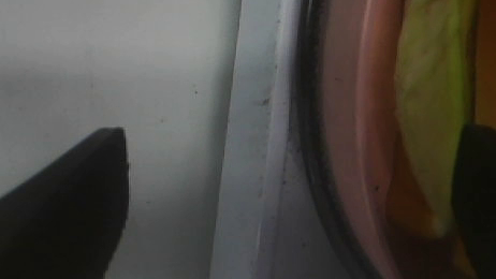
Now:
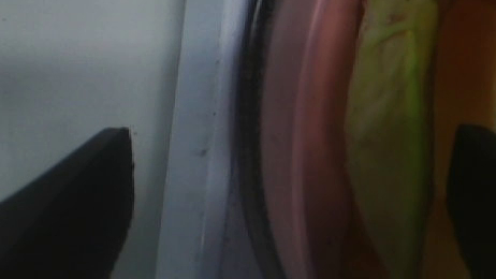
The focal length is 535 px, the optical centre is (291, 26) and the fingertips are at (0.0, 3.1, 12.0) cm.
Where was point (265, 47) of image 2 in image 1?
[324, 8]
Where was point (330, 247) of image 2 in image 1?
[378, 190]
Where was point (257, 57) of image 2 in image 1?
[316, 16]
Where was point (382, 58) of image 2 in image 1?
[428, 17]
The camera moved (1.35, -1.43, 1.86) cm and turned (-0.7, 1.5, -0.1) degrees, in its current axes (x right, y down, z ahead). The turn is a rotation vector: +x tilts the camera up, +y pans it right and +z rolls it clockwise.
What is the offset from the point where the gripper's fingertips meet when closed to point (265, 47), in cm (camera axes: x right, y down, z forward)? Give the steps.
Same point in image 1: (324, 8)
Lens distortion: small
Without the rotation = (324, 8) rotated by (0.7, -1.5, 0.1) degrees = (310, 2)
Shift in x = 310 − 265 = 45 px
Pixels from centre = 310 − 291 = 19 px
Depth = (focal length × move right − pixels from centre × move ahead) ÷ shift = (535 × 1.35 − 19 × 1.86) ÷ 45 = (722.25 − 35.34) ÷ 45 = 686.91 ÷ 45 = 15.3 cm
Right of the camera = (x − centre x) × depth ÷ focal length = (265 − 291) × 15.3 ÷ 535 = -0.7 cm
Down from the camera = (y − centre y) × depth ÷ focal length = (47 − 26) × 15.3 ÷ 535 = 0.6 cm
Offset = (right, down, depth) − fingertips = (-0.7, 0.6, 15.3) − (0.0, 3.1, 12.0) = (-0.7, -2.5, 3.3) cm
Is that point where the fingertips would close? no
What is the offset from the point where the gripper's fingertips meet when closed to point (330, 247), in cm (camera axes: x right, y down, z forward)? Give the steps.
Same point in image 1: (378, 190)
Lens distortion: small
Without the rotation = (378, 190) rotated by (0.7, -1.5, 0.1) degrees = (363, 182)
Shift in y = 182 − 247 = -65 px
Pixels from centre = 182 − 26 = 156 px
Depth = (focal length × move down − pixels from centre × move ahead) ÷ shift = (535 × (-1.43) − 156 × 1.86) ÷ (-65) = (-765.05 − 290.16) ÷ (-65) = -1055.21 ÷ (-65) = 16.2 cm
Right of the camera = (x − centre x) × depth ÷ focal length = (330 − 291) × 16.2 ÷ 535 = 1.2 cm
Down from the camera = (y − centre y) × depth ÷ focal length = (247 − 26) × 16.2 ÷ 535 = 6.7 cm
Offset = (right, down, depth) − fingertips = (1.2, 6.7, 16.2) − (0.0, 3.1, 12.0) = (1.2, 3.6, 4.2) cm
Is that point where the fingertips would close? no
